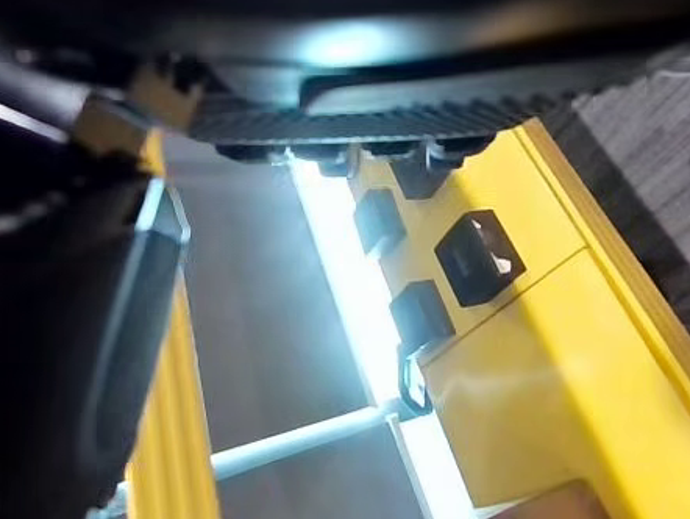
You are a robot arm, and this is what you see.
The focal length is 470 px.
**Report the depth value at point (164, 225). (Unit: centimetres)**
Around 6.5 cm.

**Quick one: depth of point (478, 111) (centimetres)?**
Its depth is about 6.8 cm.

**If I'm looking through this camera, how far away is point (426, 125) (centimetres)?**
I'd estimate 7.1 cm.

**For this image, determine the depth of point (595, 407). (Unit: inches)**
Estimated at 24.9 in.

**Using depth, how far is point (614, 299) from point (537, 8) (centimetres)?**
approx 62.8 cm

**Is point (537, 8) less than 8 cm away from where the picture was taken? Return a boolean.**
true

